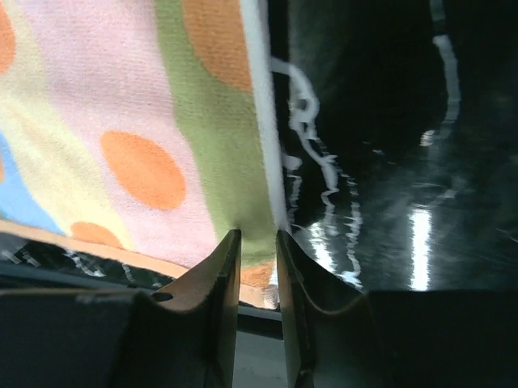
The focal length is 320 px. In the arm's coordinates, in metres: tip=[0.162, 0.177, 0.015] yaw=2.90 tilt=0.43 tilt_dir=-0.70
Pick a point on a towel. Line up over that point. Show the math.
Towel: at (139, 143)
Spot straight below the gripper: (260, 235)
Gap right in the picture ~ -0.055 m
Gap up in the picture ~ 0.040 m
Picture right, in the arm's axes = (cos(yaw), sin(yaw)) = (cos(2.90), sin(2.90)) = (-0.971, 0.239)
Picture up, in the arm's axes = (-sin(yaw), cos(yaw)) = (-0.239, -0.971)
Move = gap right * picture right + gap up * picture up = -0.055 * (-0.971, 0.239) + 0.040 * (-0.239, -0.971) = (0.044, -0.052) m
Goal = tip + move = (0.162, 0.177) + (0.044, -0.052) = (0.206, 0.125) m
Length of the move = sqrt(0.044**2 + (-0.052)**2) = 0.068 m
Lined up already (within 0.02 m)? 0.068 >= 0.02, so no
